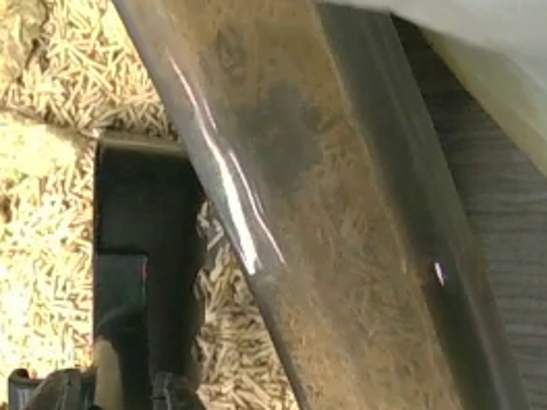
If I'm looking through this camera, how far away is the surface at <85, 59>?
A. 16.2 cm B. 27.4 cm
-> B. 27.4 cm
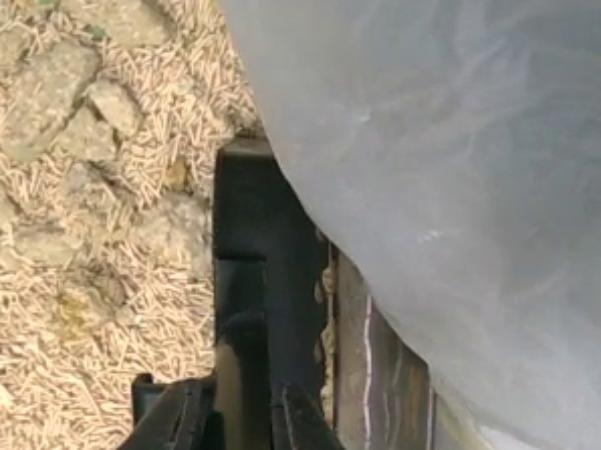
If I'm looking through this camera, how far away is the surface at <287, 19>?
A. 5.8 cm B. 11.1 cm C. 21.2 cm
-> B. 11.1 cm
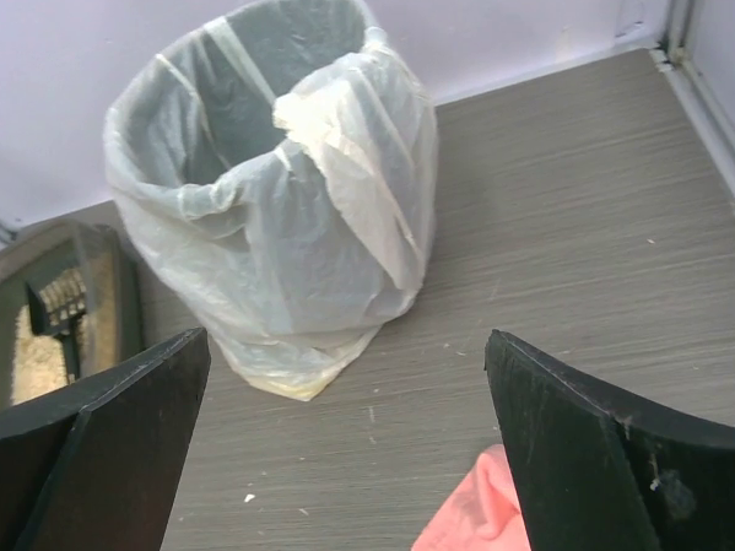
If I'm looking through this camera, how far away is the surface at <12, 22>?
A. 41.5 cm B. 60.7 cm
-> B. 60.7 cm
